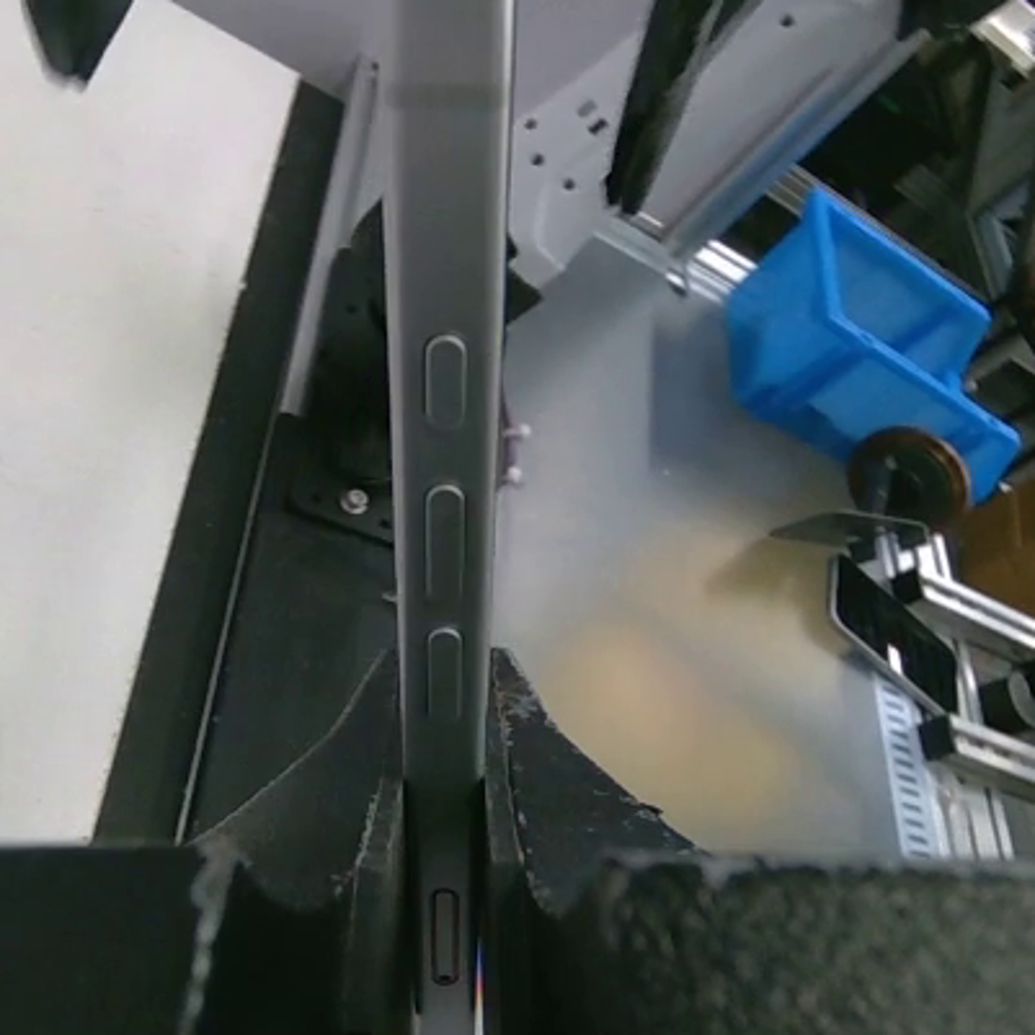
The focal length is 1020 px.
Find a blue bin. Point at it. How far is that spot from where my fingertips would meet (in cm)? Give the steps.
Where the fingertips would meet: at (448, 670), depth ≈ 14.9 cm
Blue bin: at (853, 341), depth ≈ 70.6 cm
Ahead = object depth - fingertip depth = 70.6 - 14.9 = 55.7 cm
Right of the fingertips ≈ 27.7 cm
Down from the fingertips ≈ -16.5 cm
Distance = √(ahead² + right² + down²) = √(55.7² + 27.7² + (-16.5)²) = 64.4 cm
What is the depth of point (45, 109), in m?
0.553
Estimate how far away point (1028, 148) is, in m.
2.703
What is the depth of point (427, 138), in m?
0.071
